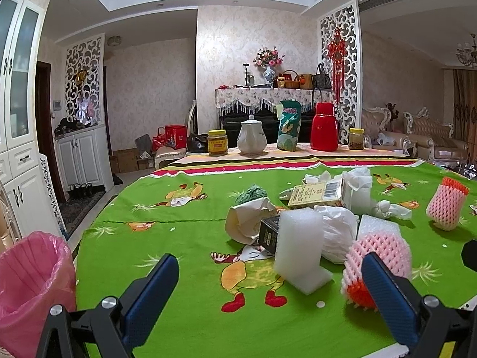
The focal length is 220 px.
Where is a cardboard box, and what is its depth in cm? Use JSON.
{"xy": [334, 192], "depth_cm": 34.9}
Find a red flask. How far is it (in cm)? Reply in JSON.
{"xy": [324, 126], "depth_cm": 99.4}
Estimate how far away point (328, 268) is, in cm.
28.2
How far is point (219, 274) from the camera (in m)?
0.274
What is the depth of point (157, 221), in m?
0.400
